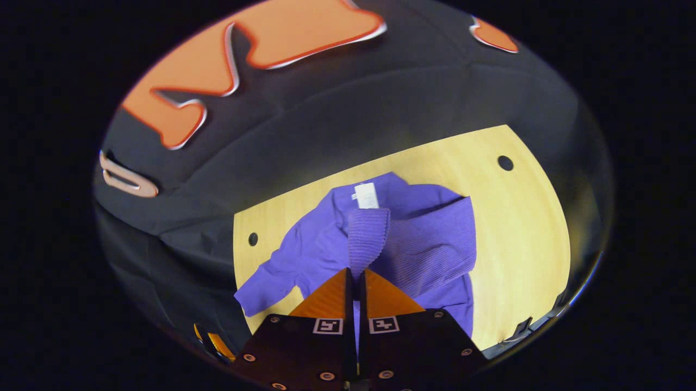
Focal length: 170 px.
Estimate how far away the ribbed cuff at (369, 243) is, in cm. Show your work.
True size ≈ 3.0 cm
Opposite edges: (348, 243), (385, 243)
Size in the image = 385 − 348 = 37 px
Distance from the camera = focal length × true size ÷ size in the image = 170 × 3.0 ÷ 37 = 13.8 cm
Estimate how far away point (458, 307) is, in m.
0.245
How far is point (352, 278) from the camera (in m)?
0.124
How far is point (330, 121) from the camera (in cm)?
27.6
